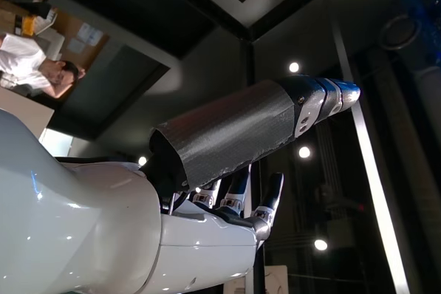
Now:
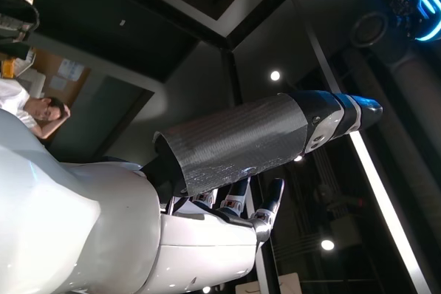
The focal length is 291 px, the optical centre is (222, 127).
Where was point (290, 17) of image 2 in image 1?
[319, 8]
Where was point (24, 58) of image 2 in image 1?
[44, 17]
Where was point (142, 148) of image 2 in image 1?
[151, 122]
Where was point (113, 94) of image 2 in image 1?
[129, 65]
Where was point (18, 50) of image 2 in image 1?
[40, 8]
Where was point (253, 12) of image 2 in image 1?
[279, 5]
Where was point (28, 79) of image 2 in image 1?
[47, 38]
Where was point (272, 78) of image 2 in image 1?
[291, 70]
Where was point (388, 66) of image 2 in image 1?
[413, 72]
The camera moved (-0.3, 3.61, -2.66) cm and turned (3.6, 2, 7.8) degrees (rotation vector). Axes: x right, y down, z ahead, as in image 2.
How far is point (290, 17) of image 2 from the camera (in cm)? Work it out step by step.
Match in image 1: (319, 8)
Lens distortion: small
Without the rotation = (319, 8) rotated by (-3.6, -2, -7.8) degrees = (291, 19)
Parallax in y = 19 − 17 = 2 px, too small to triangulate
Estimated depth ≈ 321.8 cm
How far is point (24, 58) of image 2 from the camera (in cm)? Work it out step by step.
Match in image 1: (44, 17)
Lens distortion: small
Without the rotation = (44, 17) rotated by (-3.6, -2, -7.8) degrees = (21, 61)
Parallax in x = 21 − 24 = -3 px, too small to triangulate
Estimated depth ≈ 327.7 cm
